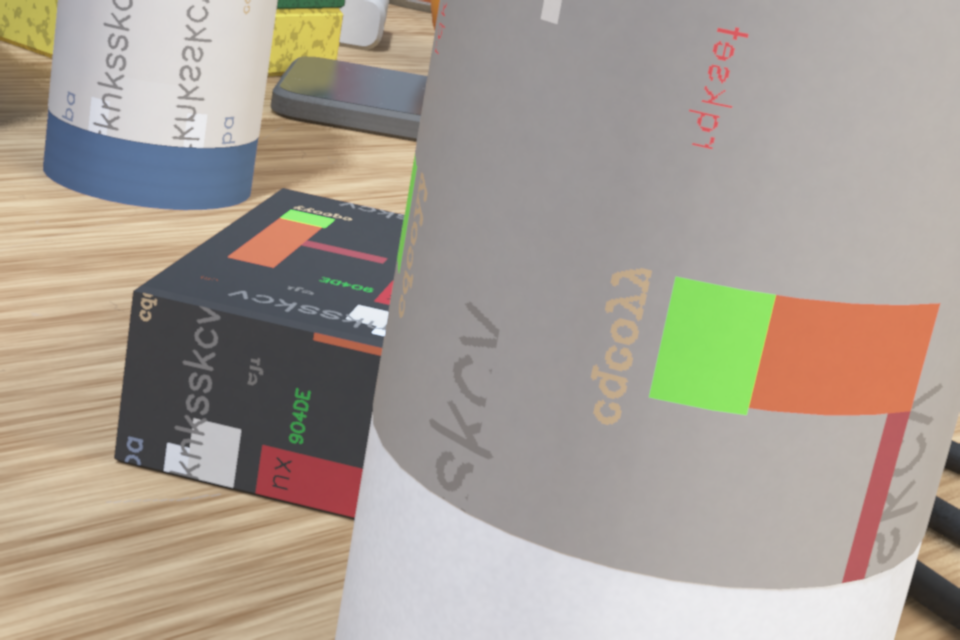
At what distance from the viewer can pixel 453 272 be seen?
155 mm

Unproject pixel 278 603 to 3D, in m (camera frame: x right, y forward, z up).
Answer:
(-0.026, 0.215, -0.037)

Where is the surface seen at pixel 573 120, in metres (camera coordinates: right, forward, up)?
(0.008, 0.143, 0.017)

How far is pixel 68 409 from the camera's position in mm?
262

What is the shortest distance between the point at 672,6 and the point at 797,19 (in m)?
0.010

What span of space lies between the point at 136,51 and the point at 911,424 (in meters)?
0.251

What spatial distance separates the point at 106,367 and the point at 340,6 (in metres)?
0.301

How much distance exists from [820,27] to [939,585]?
0.437ft

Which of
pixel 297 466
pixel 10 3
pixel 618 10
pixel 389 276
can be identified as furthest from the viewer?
pixel 10 3

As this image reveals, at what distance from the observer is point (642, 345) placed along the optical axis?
145 mm

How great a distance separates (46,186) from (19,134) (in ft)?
0.152

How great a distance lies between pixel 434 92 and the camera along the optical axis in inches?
6.29

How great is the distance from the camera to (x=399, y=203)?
41.9 centimetres

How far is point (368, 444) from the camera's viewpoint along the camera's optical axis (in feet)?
0.582

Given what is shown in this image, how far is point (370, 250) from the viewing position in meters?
0.275

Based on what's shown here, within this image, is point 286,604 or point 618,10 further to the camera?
point 286,604

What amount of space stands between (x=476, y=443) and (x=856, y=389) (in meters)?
0.035

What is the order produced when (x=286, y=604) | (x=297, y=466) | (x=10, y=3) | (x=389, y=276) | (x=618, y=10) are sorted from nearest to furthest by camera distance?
1. (x=618, y=10)
2. (x=286, y=604)
3. (x=297, y=466)
4. (x=389, y=276)
5. (x=10, y=3)

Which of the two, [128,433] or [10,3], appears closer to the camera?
[128,433]

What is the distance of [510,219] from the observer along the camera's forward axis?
14.8 cm

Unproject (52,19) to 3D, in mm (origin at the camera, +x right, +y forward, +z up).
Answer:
(-131, 506, 92)

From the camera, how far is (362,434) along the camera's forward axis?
0.779 ft

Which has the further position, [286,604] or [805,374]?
[286,604]
